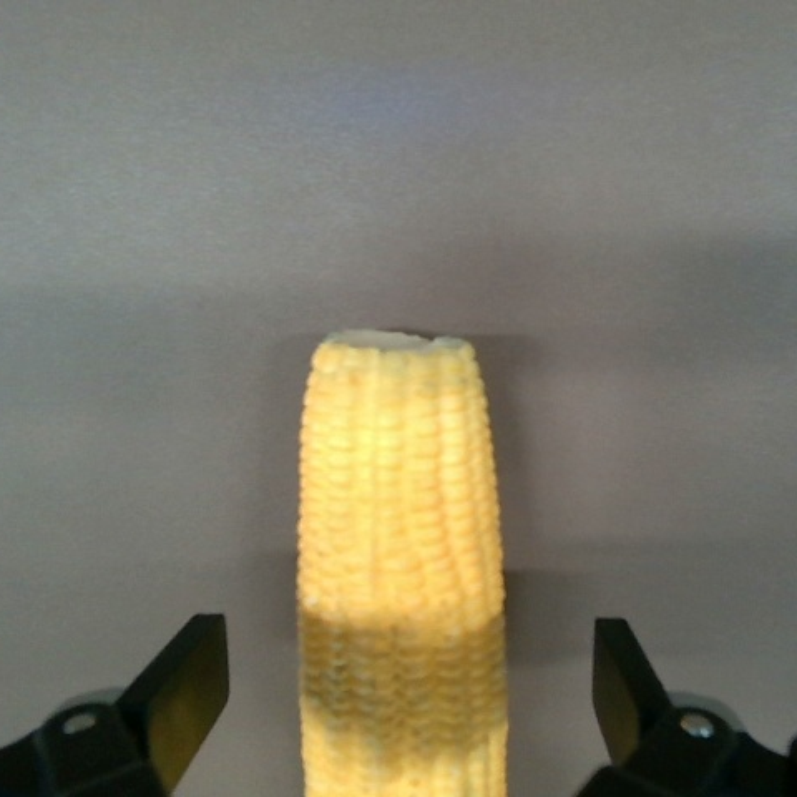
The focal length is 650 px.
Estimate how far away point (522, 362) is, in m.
0.160
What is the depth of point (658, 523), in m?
0.168
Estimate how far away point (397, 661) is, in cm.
13.6
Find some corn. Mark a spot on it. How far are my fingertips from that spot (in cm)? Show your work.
Where the fingertips would meet: pixel (416, 635), depth ≈ 16.4 cm
Corn: pixel (400, 555), depth ≈ 13.1 cm
Ahead = object depth - fingertip depth = 13.1 - 16.4 = -3.3 cm
Right of the fingertips ≈ -0.1 cm
Down from the fingertips ≈ -2.8 cm
Straight-line distance = √(ahead² + right² + down²) = √((-3.3)² + (-0.1)² + (-2.8)²) = 4.3 cm
